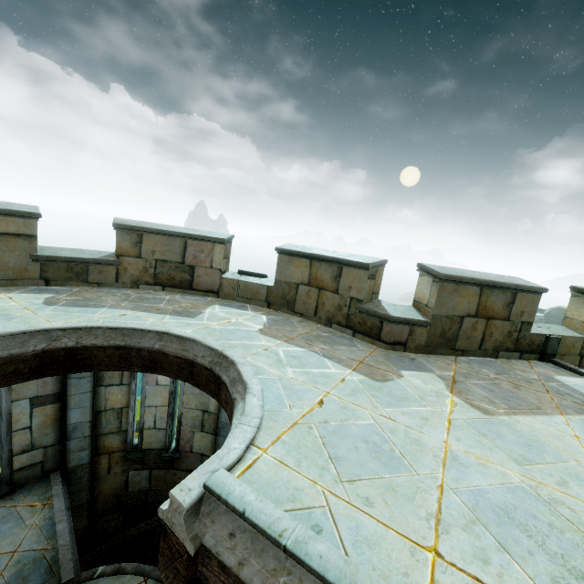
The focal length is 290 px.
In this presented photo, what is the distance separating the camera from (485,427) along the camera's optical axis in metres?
3.13

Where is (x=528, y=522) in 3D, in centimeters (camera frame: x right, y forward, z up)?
(163, 201, -159)

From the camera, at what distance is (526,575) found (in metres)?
1.66

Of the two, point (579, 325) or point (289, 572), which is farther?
point (579, 325)

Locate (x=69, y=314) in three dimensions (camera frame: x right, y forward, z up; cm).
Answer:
(-347, 456, -35)

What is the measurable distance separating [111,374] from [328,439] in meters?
6.39

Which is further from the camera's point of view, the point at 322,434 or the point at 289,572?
the point at 322,434

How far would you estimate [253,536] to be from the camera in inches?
64.5

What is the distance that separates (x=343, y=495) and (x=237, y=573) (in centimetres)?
79

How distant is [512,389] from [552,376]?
5.08 ft

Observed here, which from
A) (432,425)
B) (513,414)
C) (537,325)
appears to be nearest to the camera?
(432,425)

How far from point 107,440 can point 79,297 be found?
4029 millimetres

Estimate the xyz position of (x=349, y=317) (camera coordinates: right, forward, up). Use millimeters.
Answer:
(1102, 5645, -485)

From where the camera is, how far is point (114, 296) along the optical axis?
5918mm

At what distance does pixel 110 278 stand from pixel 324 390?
219 inches

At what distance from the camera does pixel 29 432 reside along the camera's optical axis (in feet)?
20.5

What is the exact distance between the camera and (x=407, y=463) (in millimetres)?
2408

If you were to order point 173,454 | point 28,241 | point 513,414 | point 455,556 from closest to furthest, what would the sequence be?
point 455,556
point 513,414
point 28,241
point 173,454

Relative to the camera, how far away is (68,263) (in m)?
6.02

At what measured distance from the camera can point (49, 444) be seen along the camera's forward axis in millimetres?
6551

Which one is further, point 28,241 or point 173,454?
point 173,454

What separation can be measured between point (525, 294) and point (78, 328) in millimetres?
7428

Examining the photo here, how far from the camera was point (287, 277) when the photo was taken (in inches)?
255
